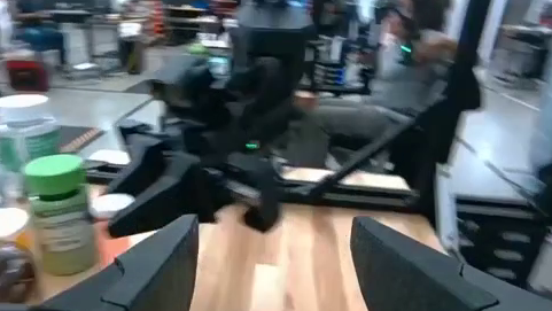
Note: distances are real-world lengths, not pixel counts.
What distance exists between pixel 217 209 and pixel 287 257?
352 mm

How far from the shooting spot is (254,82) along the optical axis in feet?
0.958

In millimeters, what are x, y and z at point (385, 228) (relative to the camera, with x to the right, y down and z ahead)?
(27, 19, 96)

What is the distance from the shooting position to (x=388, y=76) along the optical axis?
1.739 m

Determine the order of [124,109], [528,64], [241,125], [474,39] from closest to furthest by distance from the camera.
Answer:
[241,125] → [474,39] → [124,109] → [528,64]

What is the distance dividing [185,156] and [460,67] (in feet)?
1.823

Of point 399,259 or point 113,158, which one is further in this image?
point 113,158

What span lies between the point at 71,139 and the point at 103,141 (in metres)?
0.302

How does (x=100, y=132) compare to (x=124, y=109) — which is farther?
(x=124, y=109)

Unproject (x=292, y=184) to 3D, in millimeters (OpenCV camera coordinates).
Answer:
(32, 61, 789)

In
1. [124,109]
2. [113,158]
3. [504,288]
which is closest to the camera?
[504,288]

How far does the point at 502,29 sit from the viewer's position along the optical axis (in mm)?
5091

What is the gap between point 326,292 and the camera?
527mm

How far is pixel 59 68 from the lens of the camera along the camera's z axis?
5199 millimetres

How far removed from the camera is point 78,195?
13.26 inches

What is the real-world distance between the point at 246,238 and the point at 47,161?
369 millimetres

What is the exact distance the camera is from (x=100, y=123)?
142.76 inches

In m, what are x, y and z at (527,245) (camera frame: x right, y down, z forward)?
(0.485, 0.175, 0.747)

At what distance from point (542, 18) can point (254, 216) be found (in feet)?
19.745

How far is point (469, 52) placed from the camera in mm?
639

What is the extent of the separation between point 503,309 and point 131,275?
6.2 cm

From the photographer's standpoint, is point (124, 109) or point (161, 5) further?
point (161, 5)

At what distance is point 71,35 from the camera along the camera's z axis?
5.329 meters
